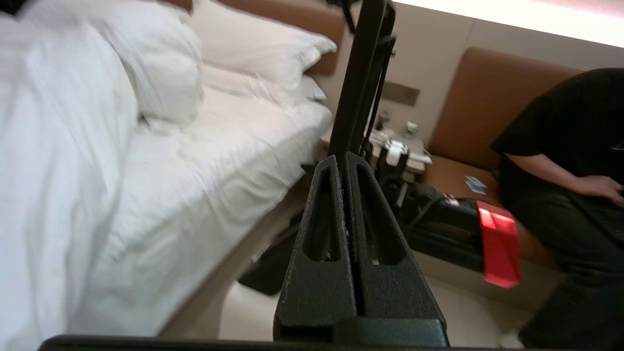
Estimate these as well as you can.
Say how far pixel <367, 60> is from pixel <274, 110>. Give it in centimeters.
113.0 centimeters
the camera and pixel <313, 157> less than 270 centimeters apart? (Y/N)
Y
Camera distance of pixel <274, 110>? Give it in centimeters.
130.5 centimeters
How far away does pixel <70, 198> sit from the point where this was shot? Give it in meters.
0.414 meters
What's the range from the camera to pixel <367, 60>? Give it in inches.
8.4 inches
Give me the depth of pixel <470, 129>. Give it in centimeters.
149.5 centimeters
